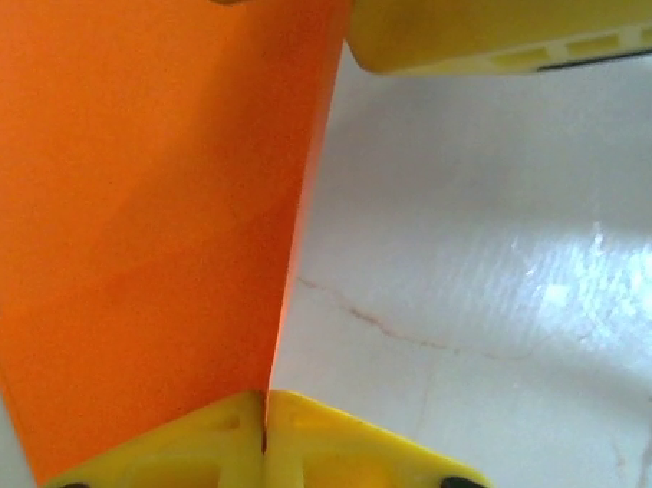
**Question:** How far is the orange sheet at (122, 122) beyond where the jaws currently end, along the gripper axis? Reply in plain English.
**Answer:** The axial distance from the jaws to the orange sheet at (122, 122) is 4.2 centimeters.

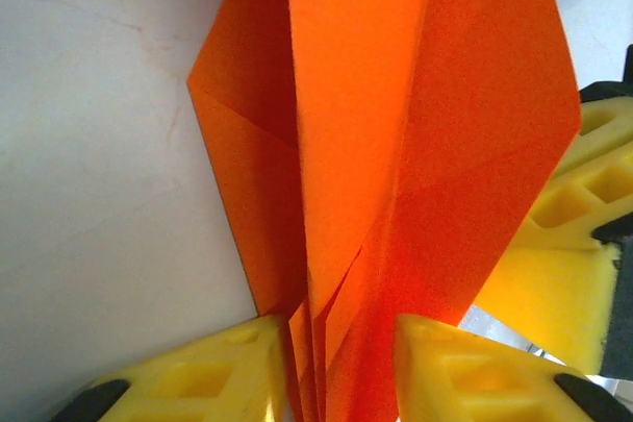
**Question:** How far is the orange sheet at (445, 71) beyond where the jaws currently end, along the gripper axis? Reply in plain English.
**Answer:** The axial distance from the jaws to the orange sheet at (445, 71) is 1.4 centimeters.

